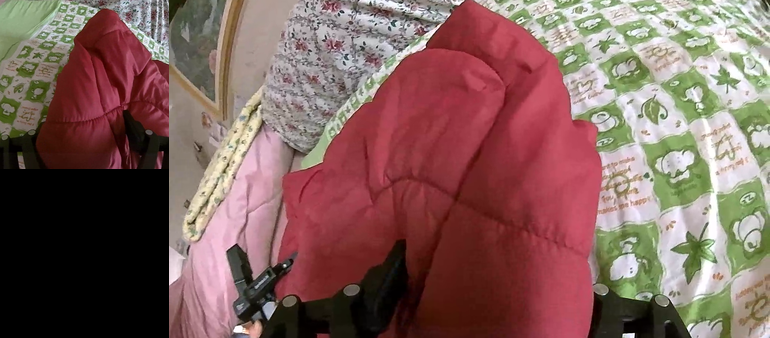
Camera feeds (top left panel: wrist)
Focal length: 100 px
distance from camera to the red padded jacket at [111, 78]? Roughly 105 millimetres
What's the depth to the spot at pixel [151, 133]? Roughly 63 millimetres
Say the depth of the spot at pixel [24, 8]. Roughly 308 millimetres
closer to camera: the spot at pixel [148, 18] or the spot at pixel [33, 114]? The spot at pixel [33, 114]
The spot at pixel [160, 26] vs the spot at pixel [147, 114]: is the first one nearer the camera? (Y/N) N
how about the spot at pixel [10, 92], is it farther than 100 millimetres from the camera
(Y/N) Y
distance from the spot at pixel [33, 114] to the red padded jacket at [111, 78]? Roughly 131 millimetres
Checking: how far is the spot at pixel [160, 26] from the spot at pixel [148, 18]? Roughly 87 millimetres
